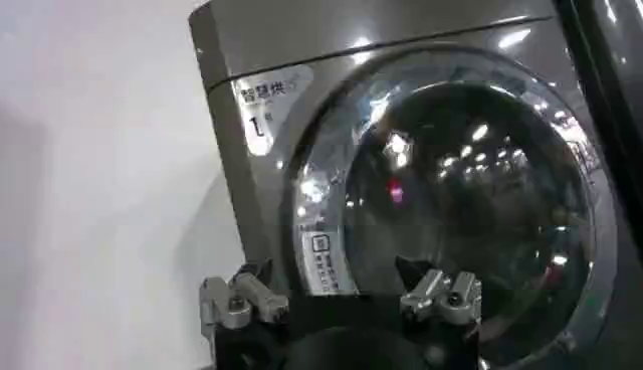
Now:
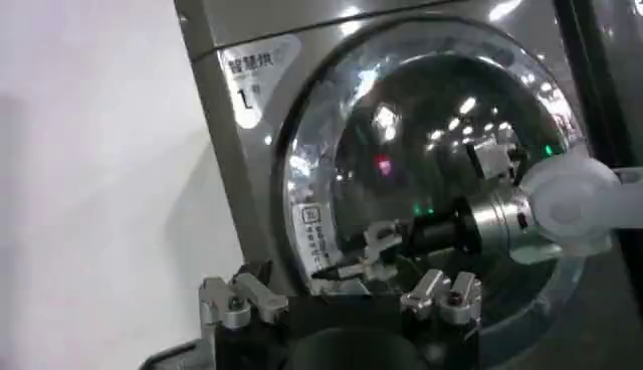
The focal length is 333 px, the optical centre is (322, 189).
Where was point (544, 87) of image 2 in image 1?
[557, 115]
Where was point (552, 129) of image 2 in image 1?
[567, 156]
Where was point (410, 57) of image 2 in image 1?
[421, 86]
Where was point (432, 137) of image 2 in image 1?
[444, 164]
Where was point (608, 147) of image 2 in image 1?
[628, 175]
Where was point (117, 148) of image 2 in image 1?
[132, 173]
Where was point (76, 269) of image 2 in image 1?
[87, 294]
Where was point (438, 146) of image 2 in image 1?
[450, 173]
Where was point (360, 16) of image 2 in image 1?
[369, 47]
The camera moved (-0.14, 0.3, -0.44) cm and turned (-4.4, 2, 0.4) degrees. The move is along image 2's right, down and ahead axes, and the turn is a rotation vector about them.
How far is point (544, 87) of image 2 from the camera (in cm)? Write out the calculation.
Same point in image 1: (557, 115)
Lens distortion: small
Corrected for the turn = (557, 115) rotated by (4.4, -2, -0.4) degrees = (544, 88)
Disparity in y = 88 - 87 = 1 px, too small to triangulate
Estimated depth ≈ 60.6 cm
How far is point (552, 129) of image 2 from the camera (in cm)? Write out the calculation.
Same point in image 1: (567, 156)
Lens distortion: small
Corrected for the turn = (567, 156) rotated by (4.4, -2, -0.4) degrees = (552, 129)
Disparity in x = 552 - 552 = 0 px, too small to triangulate
Estimated depth ≈ 59.5 cm
